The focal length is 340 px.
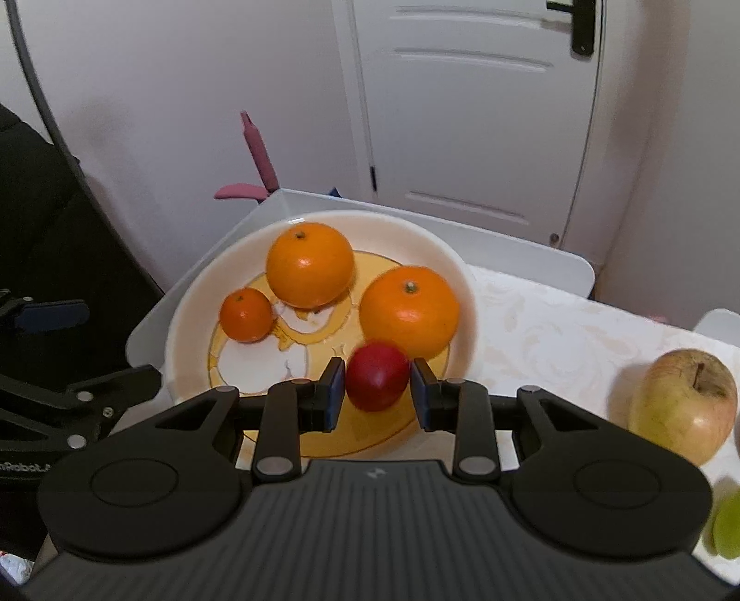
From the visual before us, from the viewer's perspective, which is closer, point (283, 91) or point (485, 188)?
point (283, 91)

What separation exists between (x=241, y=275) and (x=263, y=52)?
78.5cm

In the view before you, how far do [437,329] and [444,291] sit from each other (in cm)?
2.3

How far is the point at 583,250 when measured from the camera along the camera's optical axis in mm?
1125

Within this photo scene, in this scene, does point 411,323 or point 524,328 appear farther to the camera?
point 524,328

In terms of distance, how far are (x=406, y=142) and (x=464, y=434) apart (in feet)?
4.034

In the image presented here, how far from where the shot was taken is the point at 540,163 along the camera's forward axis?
0.985m

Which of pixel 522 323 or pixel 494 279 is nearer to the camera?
pixel 522 323

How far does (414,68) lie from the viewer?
0.946 metres

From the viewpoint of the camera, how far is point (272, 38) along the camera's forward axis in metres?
0.725

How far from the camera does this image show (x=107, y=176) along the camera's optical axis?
0.486 meters

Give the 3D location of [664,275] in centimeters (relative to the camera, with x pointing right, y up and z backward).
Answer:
(64.4, 2.0, -56.1)

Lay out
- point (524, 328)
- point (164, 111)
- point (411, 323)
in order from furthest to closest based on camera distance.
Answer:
point (164, 111)
point (524, 328)
point (411, 323)

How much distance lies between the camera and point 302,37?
0.816 metres

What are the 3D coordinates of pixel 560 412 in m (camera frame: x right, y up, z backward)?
(0.048, -0.033, -0.075)

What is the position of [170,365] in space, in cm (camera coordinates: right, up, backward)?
(-12.5, -5.0, -18.2)

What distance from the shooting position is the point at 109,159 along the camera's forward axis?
0.478 metres

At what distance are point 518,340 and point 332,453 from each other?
138 millimetres

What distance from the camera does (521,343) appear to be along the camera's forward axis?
0.212 meters

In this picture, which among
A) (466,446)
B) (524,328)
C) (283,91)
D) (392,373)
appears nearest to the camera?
(466,446)

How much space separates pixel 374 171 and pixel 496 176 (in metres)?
0.484

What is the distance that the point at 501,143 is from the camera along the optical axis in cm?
100.5

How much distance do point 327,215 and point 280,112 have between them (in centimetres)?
77.6
